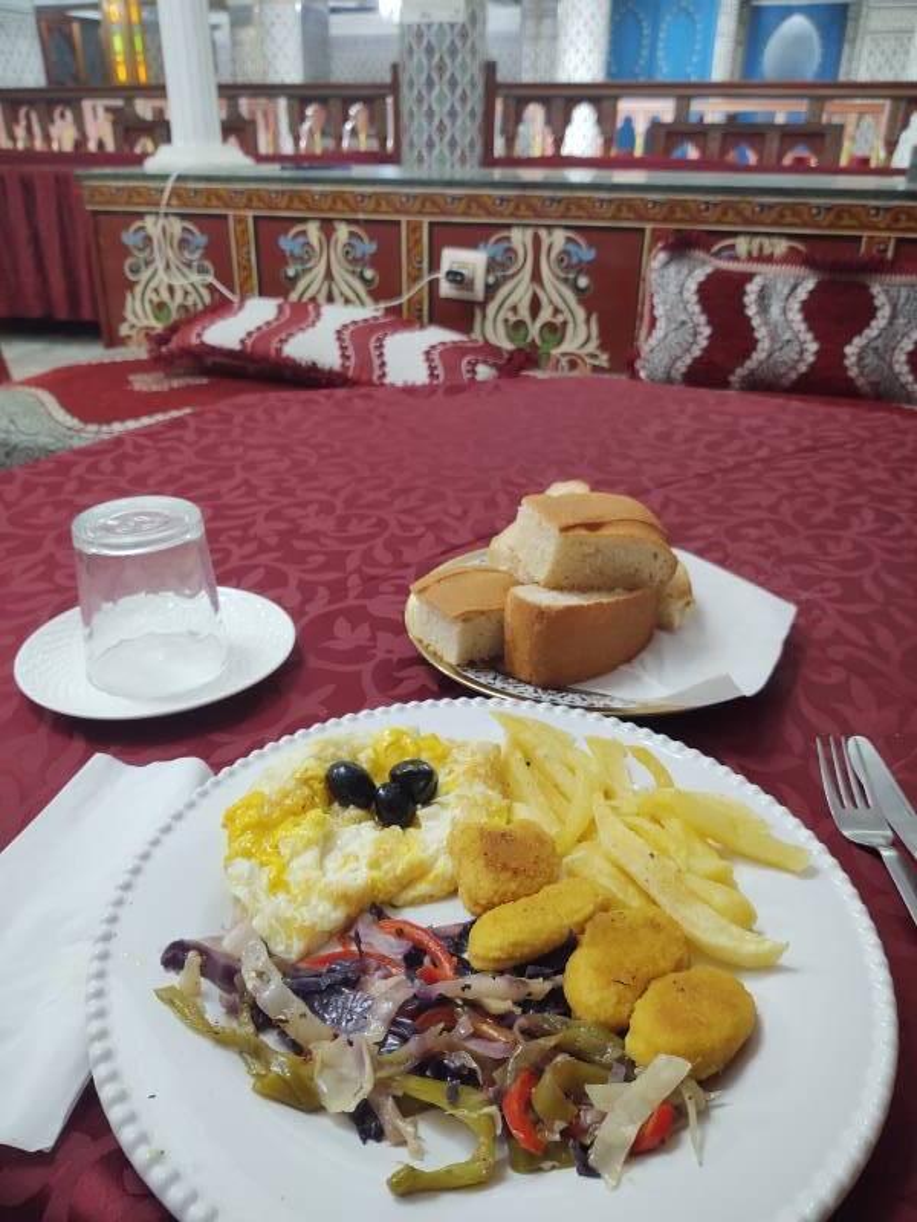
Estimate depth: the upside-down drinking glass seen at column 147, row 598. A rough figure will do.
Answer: approx. 65 cm
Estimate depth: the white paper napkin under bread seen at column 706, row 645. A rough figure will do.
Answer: approx. 65 cm
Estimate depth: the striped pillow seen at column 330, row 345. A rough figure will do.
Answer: approx. 157 cm
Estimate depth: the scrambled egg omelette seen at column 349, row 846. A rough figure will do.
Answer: approx. 50 cm
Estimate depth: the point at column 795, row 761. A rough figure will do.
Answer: approx. 58 cm
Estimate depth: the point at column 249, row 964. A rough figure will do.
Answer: approx. 45 cm
